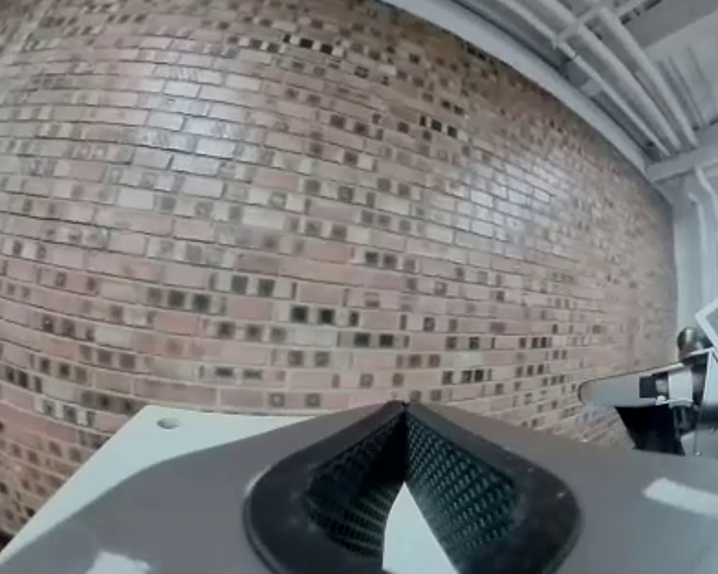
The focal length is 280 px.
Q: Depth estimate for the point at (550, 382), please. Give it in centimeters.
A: 104.2 centimeters
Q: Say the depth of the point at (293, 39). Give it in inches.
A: 30.0 inches
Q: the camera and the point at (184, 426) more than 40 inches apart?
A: No
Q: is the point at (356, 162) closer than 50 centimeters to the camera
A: No
